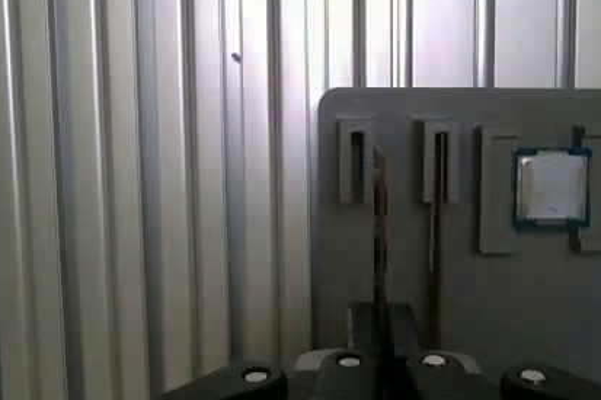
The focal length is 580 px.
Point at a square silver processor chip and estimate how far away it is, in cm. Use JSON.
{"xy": [550, 197], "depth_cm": 25.7}
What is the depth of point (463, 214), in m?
0.266
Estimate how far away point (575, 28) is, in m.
0.270
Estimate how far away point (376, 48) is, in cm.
26.8
